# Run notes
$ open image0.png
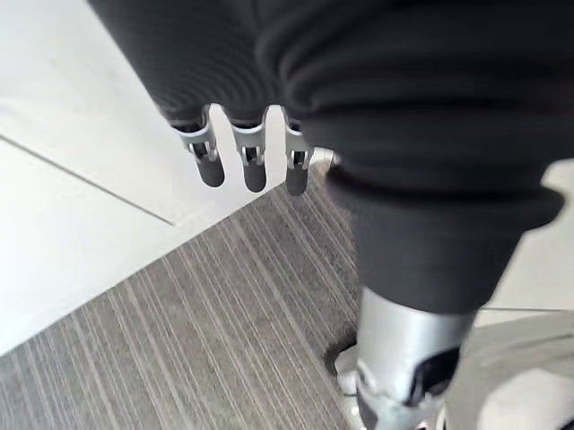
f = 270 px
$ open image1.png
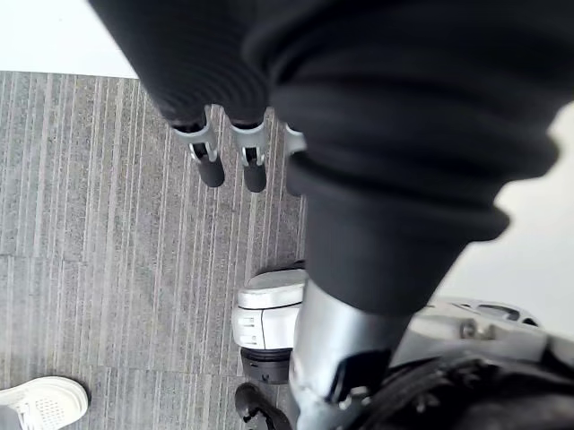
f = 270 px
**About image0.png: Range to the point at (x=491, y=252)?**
~88 mm

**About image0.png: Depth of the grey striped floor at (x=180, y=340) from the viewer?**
~654 mm

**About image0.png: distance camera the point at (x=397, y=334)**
~117 mm

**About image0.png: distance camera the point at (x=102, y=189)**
~455 mm

